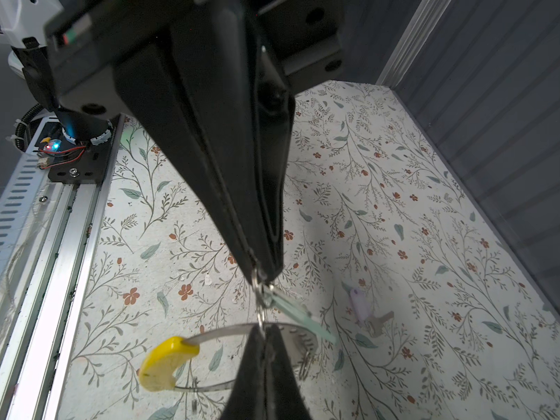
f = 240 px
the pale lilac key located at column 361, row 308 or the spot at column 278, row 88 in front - The spot at column 278, row 88
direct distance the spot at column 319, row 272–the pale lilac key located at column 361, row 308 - 73 mm
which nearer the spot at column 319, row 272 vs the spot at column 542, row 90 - The spot at column 319, row 272
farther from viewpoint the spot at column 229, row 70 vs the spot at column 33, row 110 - The spot at column 33, row 110
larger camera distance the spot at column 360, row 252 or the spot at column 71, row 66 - The spot at column 360, row 252
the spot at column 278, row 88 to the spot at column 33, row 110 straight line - 514 mm
